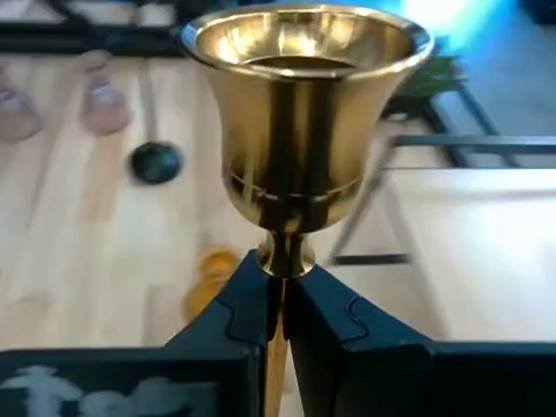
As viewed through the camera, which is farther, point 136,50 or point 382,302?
point 136,50

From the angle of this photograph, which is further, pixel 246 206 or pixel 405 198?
pixel 405 198

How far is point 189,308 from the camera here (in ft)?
1.180

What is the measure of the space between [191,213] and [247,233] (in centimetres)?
6.9

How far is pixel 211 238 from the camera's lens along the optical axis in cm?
41.7

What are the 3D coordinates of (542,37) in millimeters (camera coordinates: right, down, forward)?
(1876, -1217, 2819)

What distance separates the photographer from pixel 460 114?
0.598 meters

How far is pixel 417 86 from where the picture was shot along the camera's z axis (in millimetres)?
523

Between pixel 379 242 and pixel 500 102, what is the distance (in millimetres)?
2224

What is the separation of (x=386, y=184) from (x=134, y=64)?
18.92 inches

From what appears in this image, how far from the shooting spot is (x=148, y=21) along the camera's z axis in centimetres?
65.3

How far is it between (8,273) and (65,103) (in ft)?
0.895

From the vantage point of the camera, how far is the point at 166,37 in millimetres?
621

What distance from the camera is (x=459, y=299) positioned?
0.815ft

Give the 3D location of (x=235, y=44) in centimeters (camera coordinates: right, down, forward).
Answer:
(-1.0, -3.7, 8.5)

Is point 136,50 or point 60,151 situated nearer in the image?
point 60,151

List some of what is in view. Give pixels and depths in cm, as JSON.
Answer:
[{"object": "cup", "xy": [305, 46], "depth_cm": 9.0}]

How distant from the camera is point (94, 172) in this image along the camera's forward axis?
0.449 meters
